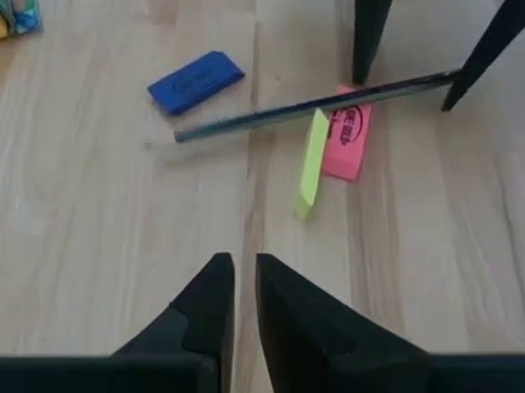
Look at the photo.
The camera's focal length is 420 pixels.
Q: Longest visible extent of the blue eraser located at (194, 81)? Measure in mm.
A: Approx. 47 millimetres
